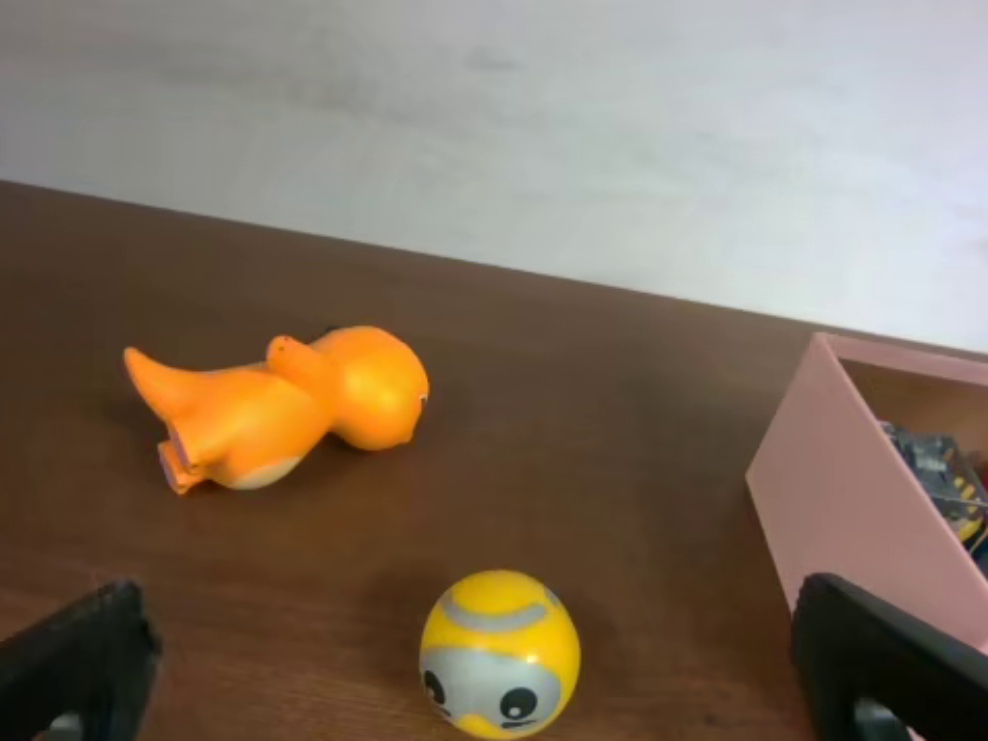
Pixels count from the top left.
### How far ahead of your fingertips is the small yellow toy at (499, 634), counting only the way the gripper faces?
Approximately 3.6 inches.

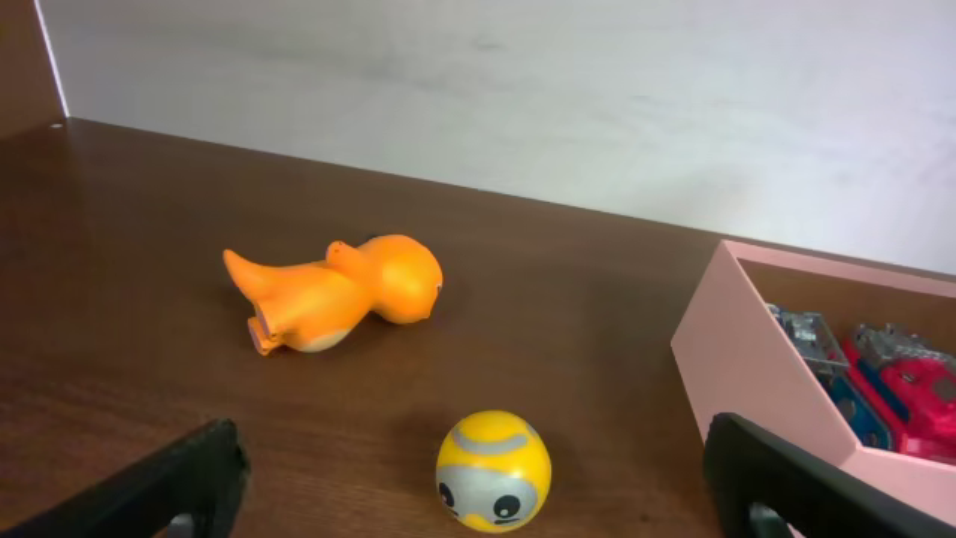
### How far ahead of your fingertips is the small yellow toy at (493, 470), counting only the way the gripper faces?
Approximately 3.4 inches.

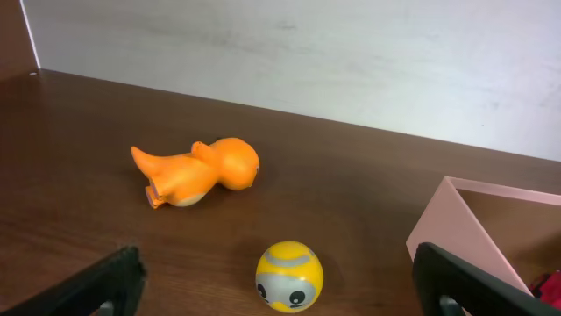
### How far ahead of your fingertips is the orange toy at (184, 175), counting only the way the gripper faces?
Approximately 7.7 inches.

